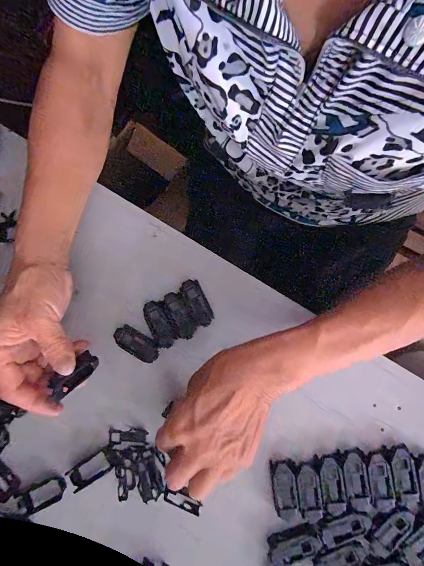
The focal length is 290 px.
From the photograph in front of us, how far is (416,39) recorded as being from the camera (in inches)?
5.43

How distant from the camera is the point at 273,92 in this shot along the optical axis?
0.700ft

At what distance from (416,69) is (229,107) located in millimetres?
125

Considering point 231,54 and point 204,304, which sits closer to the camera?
point 231,54

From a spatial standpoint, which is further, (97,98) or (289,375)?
(97,98)

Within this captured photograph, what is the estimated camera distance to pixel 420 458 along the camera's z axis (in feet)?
0.90

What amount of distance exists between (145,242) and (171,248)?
3.0cm

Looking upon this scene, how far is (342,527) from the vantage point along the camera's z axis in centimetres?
26.8

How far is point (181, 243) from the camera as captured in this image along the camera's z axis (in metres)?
0.34

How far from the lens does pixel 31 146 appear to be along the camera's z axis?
27.6 cm

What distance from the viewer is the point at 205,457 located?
21.5 centimetres

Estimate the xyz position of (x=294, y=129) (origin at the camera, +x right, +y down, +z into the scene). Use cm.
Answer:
(6.4, -11.8, 22.5)

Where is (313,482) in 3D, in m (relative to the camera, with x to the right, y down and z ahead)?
(0.096, 0.188, 0.275)

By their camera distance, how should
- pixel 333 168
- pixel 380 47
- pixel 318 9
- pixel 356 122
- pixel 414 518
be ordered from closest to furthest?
pixel 380 47
pixel 318 9
pixel 356 122
pixel 333 168
pixel 414 518

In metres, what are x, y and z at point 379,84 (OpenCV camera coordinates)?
(0.100, -0.118, 0.174)

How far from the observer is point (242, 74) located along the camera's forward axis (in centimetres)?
21.4

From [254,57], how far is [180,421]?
10.46 inches

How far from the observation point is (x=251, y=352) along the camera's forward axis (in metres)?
0.24

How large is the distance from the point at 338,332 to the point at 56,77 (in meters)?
0.35

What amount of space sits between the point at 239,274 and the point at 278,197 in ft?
0.40

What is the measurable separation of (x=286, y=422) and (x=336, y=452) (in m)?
0.05

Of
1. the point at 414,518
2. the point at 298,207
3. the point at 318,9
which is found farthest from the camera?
the point at 298,207

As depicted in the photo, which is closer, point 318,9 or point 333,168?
point 318,9
